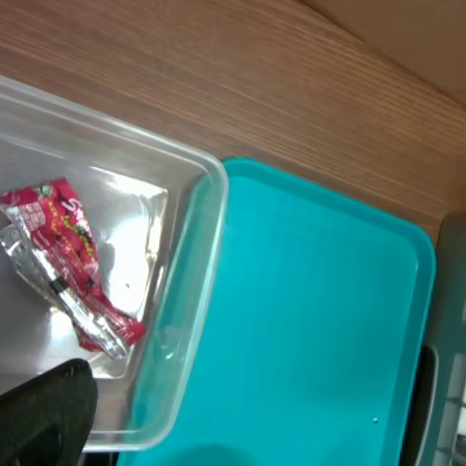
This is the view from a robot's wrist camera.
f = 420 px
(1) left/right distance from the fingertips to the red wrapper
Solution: left 17.3 cm
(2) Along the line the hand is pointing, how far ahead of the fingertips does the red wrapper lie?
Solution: 19.7 cm
